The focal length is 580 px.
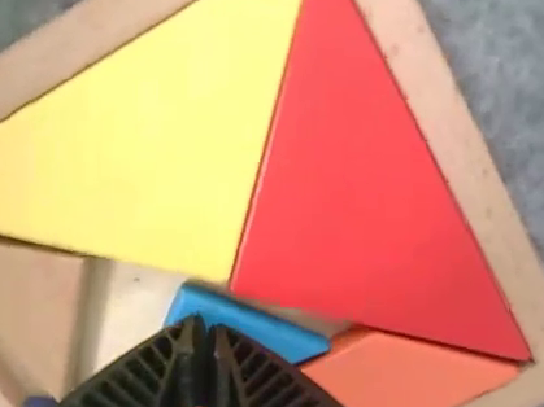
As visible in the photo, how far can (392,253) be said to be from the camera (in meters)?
0.125

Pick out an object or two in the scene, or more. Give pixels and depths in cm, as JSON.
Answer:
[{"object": "big red triangle", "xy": [369, 220], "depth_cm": 12.3}, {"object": "tan wooden triangle", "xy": [7, 303], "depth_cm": 12.0}, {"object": "big yellow triangle", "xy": [123, 154], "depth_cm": 11.6}]

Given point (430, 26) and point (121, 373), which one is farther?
point (430, 26)

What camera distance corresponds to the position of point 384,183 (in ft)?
0.402

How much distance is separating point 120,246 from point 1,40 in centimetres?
4.6

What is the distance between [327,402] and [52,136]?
0.236 ft

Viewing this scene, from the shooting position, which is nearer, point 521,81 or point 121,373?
point 121,373

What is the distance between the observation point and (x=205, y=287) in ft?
0.413

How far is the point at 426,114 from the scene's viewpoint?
0.397ft

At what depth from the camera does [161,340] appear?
0.113 metres

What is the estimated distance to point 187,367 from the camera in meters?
0.109

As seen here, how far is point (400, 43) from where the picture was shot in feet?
0.388

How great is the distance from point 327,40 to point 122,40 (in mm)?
39

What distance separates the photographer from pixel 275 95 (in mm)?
117

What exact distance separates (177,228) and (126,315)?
0.025 metres

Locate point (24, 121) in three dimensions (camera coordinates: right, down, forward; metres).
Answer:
(-0.048, -0.016, 0.113)

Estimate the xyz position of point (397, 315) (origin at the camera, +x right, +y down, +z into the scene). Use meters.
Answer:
(0.028, 0.025, 0.128)
